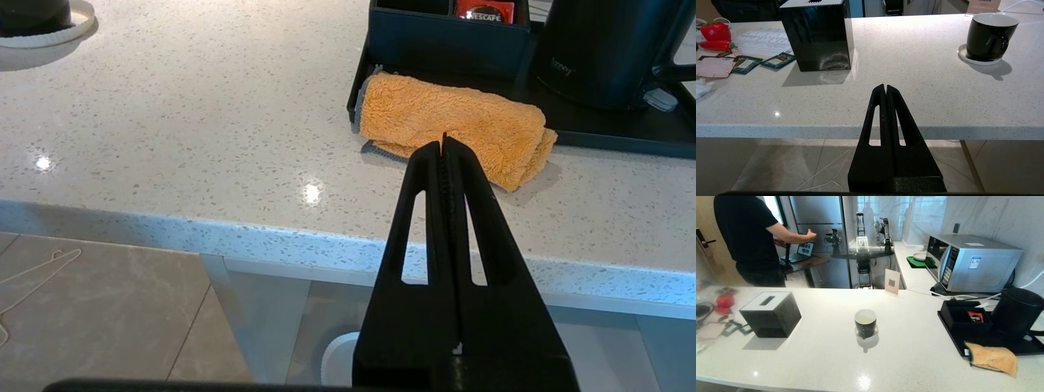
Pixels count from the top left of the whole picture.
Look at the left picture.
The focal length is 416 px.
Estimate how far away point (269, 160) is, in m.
0.326
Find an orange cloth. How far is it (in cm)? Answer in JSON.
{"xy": [455, 123], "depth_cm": 32.0}
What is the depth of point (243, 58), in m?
0.429
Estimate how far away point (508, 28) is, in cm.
40.5
